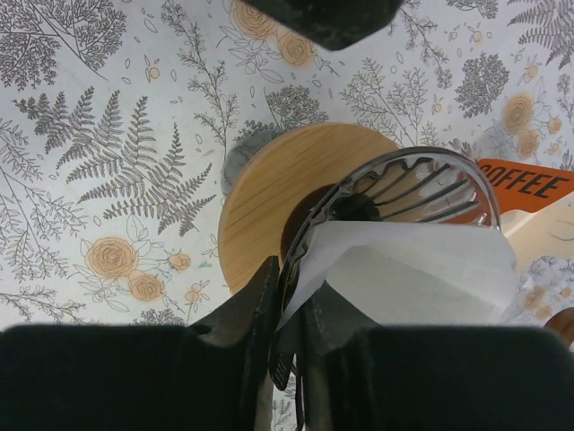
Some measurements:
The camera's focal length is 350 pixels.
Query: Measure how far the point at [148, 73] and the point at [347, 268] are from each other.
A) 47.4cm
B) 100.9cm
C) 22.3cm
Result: C
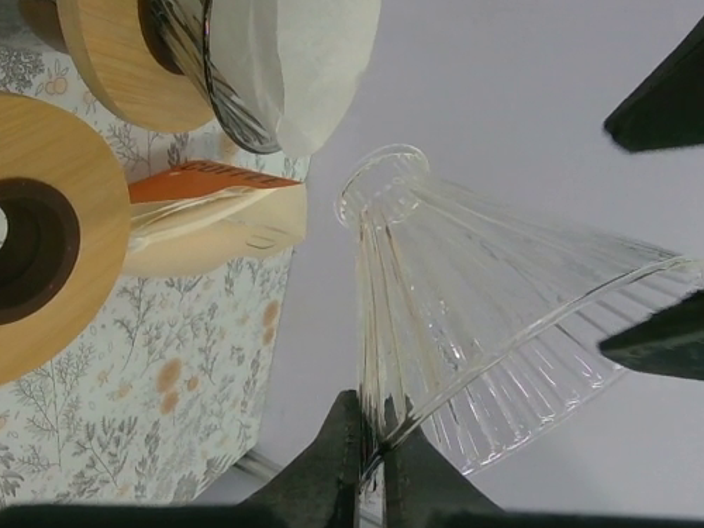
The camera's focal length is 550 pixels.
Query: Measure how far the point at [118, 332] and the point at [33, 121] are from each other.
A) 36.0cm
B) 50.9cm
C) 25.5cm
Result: A
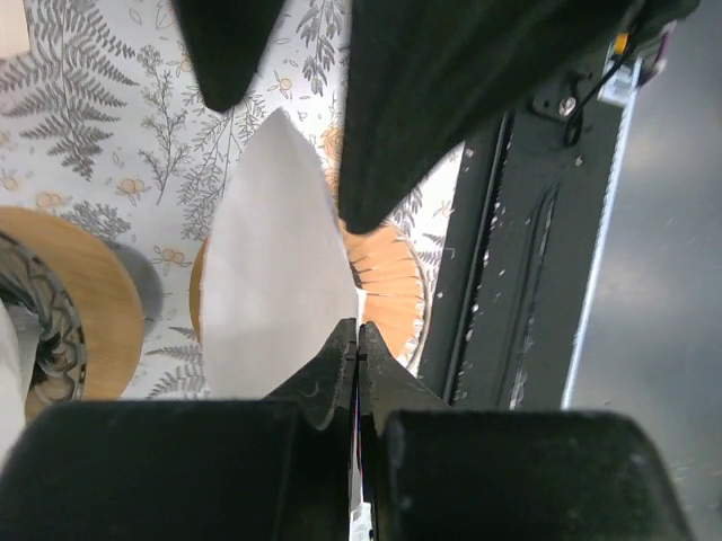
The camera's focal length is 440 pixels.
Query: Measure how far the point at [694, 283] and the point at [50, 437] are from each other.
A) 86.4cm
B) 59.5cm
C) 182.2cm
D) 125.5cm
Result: B
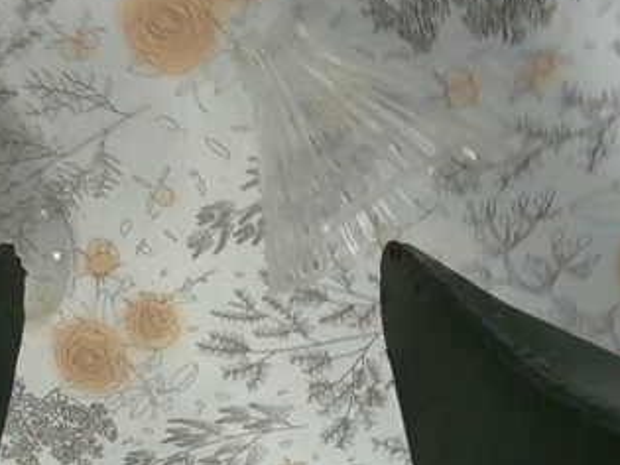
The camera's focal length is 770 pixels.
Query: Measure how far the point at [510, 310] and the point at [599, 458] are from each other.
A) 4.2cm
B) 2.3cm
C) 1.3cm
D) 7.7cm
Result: A
